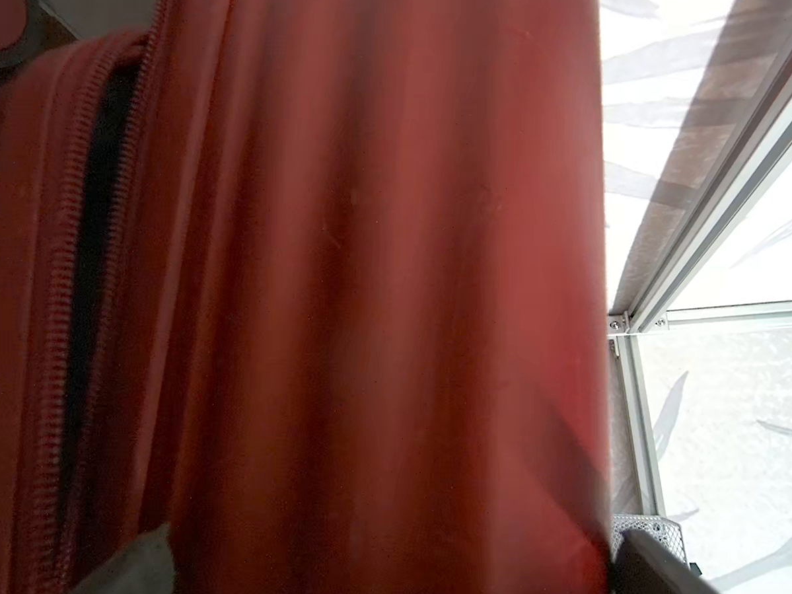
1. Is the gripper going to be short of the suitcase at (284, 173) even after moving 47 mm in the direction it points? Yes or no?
no
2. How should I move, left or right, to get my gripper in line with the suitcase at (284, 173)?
left
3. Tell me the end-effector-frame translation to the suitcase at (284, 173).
left 23 mm, up 67 mm, forward 37 mm
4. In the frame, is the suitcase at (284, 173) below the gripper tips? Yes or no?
no
